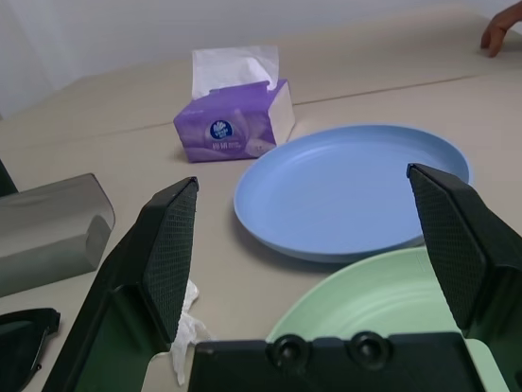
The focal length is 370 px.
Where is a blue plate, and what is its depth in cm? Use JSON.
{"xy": [327, 198], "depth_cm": 32.2}
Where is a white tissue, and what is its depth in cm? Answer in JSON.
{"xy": [230, 66], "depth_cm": 44.8}
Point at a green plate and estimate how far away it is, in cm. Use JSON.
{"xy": [388, 294], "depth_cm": 22.6}
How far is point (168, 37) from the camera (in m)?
1.081
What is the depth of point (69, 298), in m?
0.284
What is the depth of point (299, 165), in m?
0.376
